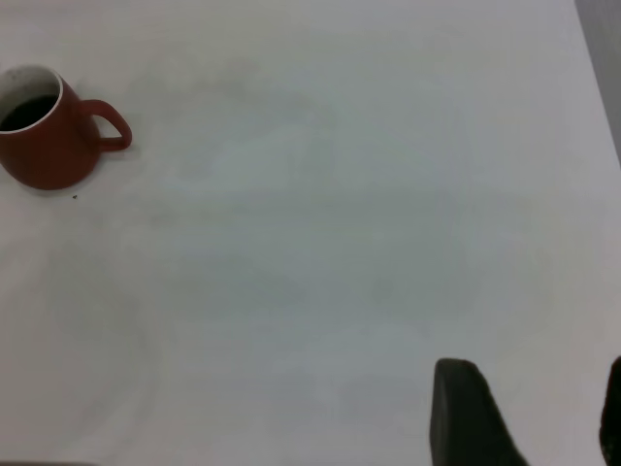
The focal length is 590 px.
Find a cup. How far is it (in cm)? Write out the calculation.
Pixel: (52, 145)
Edges: (65, 83), (65, 186)
Size in the image = 186 − 83 = 103 px
Real size ≈ 10.1 cm
Distance = focal length × real size / size in the image = 590 × 10.1 / 103 = 57.9 cm
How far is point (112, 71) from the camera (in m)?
0.647
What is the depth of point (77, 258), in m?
0.534
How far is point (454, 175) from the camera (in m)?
0.565
